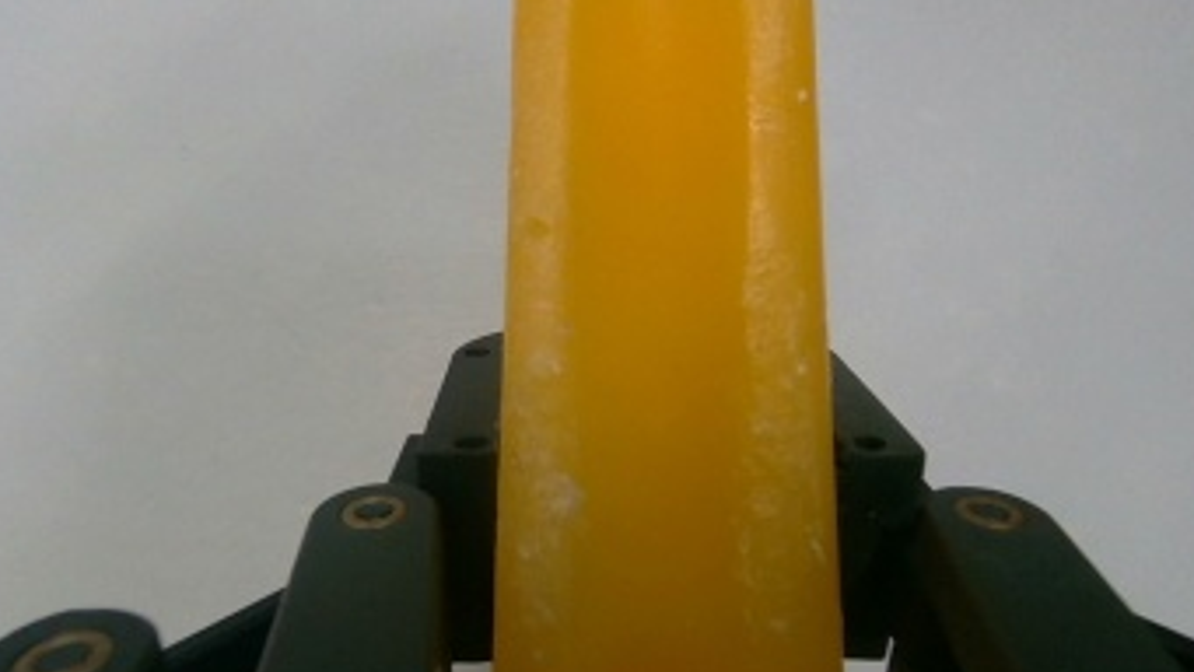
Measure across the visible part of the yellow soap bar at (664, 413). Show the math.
Real span ≈ 3.2 cm
Opposite edges: (502, 413), (828, 413)
Apparent span = 828 - 502 = 326 px
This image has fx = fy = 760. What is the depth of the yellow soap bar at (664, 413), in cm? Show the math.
Depth = focal length · real span / apparent span = 760 · 3.2 / 326 = 7.5 cm
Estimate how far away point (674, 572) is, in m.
0.070
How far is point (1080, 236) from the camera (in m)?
0.194
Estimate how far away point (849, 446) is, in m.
0.082
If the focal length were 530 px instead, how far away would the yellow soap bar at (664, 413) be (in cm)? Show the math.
Depth = focal length · real span / apparent span = 530 · 3.2 / 326 = 5.2 cm
